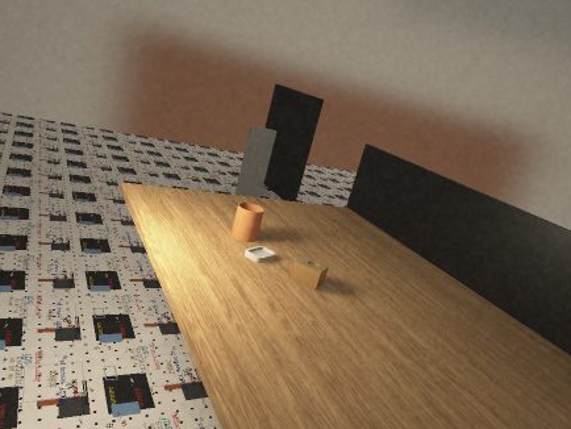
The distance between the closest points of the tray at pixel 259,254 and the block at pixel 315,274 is 85 mm.
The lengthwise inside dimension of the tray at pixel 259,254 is 66 mm.
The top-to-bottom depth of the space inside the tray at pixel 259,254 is 8 mm.
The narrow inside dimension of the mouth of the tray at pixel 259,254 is 45 mm.
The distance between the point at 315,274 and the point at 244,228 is 295 mm.
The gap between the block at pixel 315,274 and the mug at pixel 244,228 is 198 mm.
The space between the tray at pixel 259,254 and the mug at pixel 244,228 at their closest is 57 mm.
